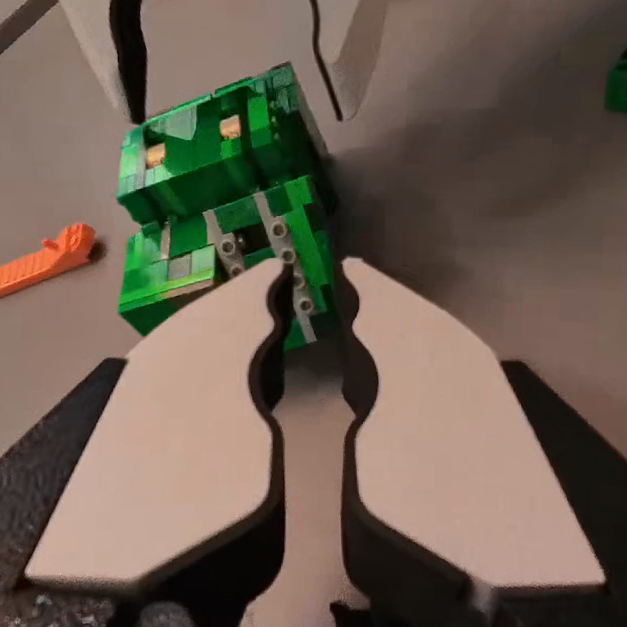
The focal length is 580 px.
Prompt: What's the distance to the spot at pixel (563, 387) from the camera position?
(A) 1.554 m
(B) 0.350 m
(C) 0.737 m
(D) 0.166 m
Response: D

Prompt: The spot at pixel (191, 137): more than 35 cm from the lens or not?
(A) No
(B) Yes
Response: A

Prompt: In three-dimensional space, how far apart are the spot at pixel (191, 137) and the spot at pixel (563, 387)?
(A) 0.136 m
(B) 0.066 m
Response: A

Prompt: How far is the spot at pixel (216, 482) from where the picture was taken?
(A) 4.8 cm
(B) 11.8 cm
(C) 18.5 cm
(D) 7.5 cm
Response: D

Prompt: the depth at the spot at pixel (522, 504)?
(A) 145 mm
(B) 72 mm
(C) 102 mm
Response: B

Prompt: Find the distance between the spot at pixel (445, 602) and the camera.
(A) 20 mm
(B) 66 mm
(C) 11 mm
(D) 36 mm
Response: B

